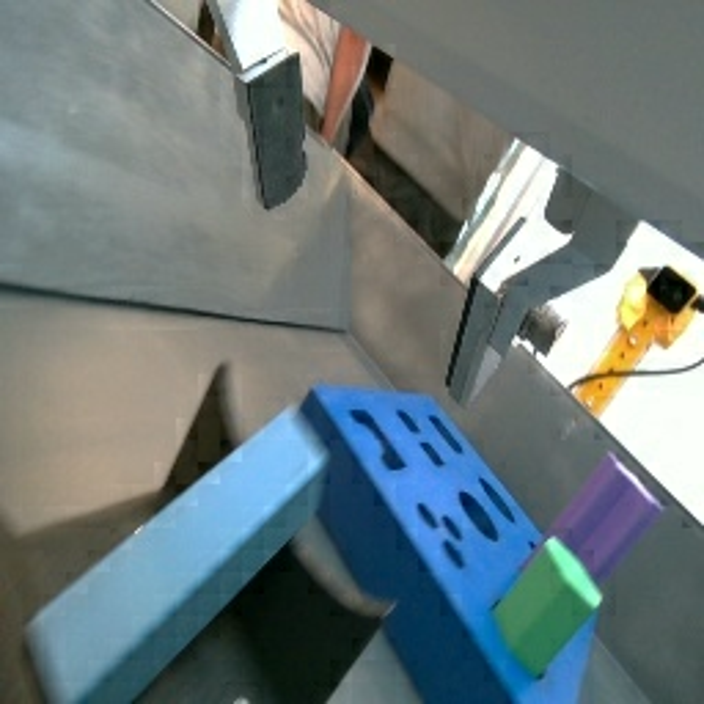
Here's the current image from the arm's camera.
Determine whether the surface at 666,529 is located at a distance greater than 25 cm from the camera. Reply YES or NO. YES
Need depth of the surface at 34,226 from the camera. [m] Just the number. 0.282
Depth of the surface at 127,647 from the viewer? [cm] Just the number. 12.9
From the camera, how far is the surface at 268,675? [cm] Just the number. 20.0
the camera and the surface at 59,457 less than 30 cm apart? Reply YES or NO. YES
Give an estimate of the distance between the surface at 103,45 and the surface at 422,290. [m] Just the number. 0.436
